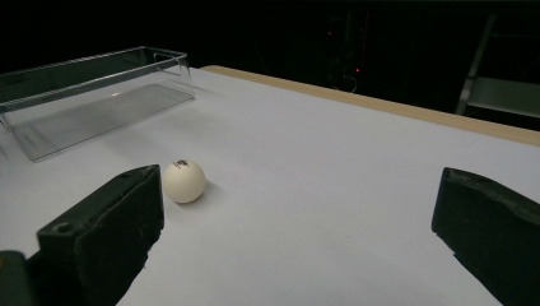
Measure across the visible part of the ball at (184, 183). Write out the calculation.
Real size ≈ 3.9 cm
Opposite edges: (184, 160), (184, 203)
Apparent size = 203 - 160 = 43 px
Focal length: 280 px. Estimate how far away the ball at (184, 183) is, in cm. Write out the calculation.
Depth = focal length * real size / apparent size = 280 * 3.9 / 43 = 25.4 cm
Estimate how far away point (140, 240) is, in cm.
7.6
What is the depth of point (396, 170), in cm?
29.6
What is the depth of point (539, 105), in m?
1.420
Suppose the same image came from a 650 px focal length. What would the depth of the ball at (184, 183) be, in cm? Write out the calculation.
Depth = focal length * real size / apparent size = 650 * 3.9 / 43 = 59.0 cm
